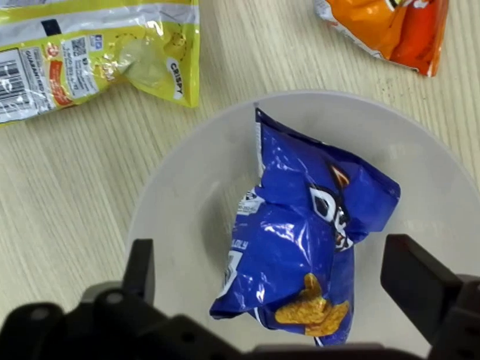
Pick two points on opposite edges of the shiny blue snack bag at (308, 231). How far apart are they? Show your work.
Physical size ≈ 11.1 cm
Endpoints: (284, 331), (329, 145)
Apparent size = √((329 - 284)² + (331 - 145)²) = 191 px
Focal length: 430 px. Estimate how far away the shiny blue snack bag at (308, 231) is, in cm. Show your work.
Depth = focal length · physical size / apparent size = 430 · 11.1 / 191 = 25.0 cm
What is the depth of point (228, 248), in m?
0.325
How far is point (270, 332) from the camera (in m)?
0.314
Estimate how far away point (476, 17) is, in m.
0.274
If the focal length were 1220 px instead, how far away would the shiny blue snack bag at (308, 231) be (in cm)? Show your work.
Depth = focal length · physical size / apparent size = 1220 · 11.1 / 191 = 70.9 cm
